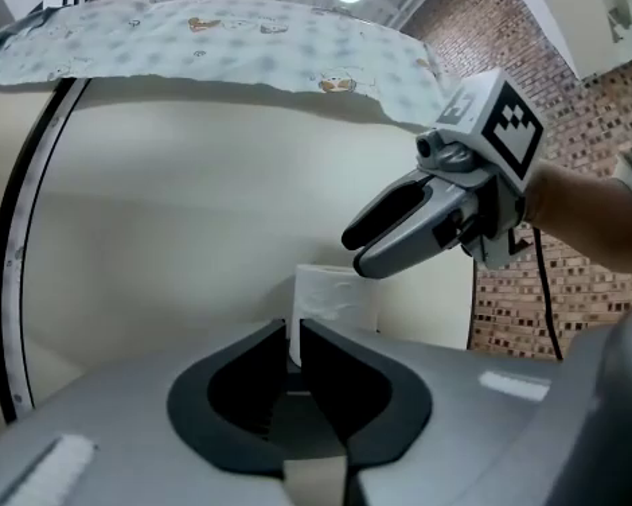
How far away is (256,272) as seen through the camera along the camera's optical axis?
0.265 meters

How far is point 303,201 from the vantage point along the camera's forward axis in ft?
0.940

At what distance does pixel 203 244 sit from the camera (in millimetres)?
251

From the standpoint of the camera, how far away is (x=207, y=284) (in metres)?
0.250

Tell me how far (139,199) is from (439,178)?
377mm

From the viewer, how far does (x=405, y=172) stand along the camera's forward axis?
1.092 feet

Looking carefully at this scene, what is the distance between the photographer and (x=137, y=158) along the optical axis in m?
0.230

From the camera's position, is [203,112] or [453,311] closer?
[203,112]

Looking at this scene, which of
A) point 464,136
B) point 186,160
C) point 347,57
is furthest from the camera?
point 347,57

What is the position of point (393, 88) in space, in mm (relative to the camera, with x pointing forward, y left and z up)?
(338, -175, 342)

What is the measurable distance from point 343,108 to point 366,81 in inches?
2.53

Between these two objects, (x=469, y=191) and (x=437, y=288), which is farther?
(x=437, y=288)

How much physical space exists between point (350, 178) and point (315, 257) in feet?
0.453

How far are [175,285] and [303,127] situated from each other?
12.35 inches

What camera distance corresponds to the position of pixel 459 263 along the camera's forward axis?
34.5 cm

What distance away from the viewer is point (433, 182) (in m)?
0.156

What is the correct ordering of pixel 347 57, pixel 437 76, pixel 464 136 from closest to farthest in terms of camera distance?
pixel 464 136 < pixel 347 57 < pixel 437 76

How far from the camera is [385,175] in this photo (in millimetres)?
322

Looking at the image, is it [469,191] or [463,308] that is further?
[463,308]

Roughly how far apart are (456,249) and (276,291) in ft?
1.076

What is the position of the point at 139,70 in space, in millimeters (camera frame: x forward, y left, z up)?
(187, 302, 308)

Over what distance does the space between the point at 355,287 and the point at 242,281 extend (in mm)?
149

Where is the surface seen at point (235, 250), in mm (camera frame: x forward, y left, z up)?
(261, 107, 1)
